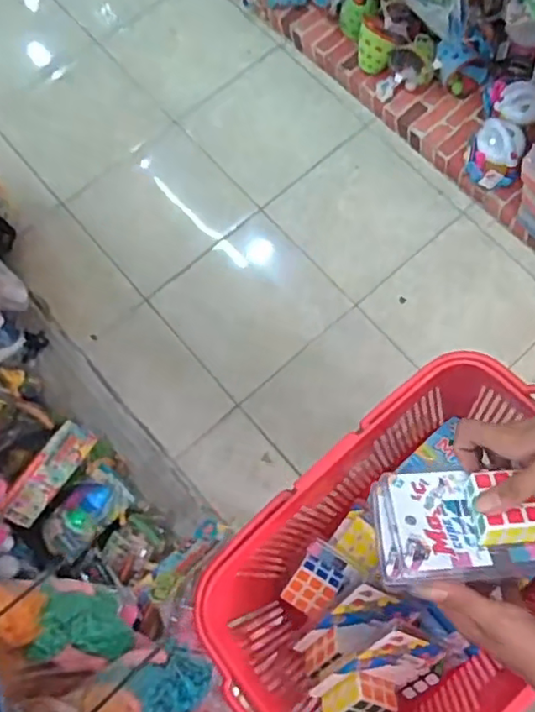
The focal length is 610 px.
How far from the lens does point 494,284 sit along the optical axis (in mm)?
1488

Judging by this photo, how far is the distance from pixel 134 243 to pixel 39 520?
2.422 feet

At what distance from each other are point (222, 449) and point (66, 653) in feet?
2.226

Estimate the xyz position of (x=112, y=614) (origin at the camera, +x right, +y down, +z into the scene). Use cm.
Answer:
(-21.2, 38.6, 96.9)

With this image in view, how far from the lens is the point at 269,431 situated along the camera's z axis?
151.1cm

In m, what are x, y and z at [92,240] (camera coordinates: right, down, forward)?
(-0.422, -0.299, 1.746)

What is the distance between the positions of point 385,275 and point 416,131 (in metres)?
0.394

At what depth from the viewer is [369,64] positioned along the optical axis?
161.0cm

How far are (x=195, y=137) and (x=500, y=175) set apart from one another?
82.9cm

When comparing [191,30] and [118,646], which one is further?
[191,30]

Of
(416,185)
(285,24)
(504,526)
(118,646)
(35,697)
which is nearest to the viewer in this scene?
(504,526)

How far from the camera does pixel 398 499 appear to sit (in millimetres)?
492

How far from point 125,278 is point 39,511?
2.071ft

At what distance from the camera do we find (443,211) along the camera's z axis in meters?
1.579

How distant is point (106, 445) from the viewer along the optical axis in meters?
1.489

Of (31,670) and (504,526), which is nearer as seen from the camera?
(504,526)

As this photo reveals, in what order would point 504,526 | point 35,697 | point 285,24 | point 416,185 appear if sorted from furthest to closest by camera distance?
point 285,24 > point 416,185 > point 35,697 > point 504,526

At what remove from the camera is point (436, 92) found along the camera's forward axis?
1.560m

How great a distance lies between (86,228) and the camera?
5.767ft

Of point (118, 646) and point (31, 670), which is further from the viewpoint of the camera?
point (118, 646)

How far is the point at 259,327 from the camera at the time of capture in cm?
164.0

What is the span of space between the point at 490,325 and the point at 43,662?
45.61 inches

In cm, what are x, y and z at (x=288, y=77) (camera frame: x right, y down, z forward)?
(8.5, -78.8, 177.4)
